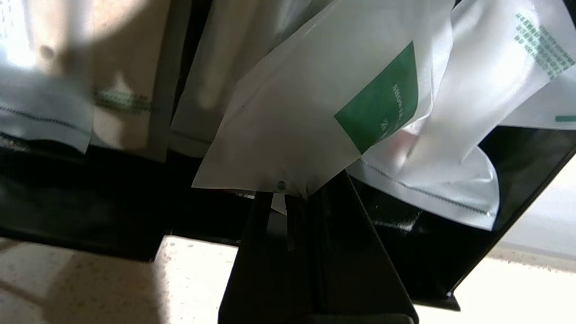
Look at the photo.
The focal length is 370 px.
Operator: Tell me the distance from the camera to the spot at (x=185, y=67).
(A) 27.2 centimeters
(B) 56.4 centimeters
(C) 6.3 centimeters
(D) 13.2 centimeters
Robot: D
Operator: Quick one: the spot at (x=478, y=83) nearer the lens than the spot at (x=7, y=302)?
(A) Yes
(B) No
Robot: A
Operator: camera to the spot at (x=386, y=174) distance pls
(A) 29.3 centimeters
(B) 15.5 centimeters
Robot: B
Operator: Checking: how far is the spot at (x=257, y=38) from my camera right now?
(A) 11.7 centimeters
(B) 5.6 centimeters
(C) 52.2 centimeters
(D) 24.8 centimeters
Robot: A
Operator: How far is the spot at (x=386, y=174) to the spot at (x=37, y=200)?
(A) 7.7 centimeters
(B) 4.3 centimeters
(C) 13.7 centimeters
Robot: C
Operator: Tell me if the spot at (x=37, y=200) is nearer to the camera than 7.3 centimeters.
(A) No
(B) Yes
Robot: A
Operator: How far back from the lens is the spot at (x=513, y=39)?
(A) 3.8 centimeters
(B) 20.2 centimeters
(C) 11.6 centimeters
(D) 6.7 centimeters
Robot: C
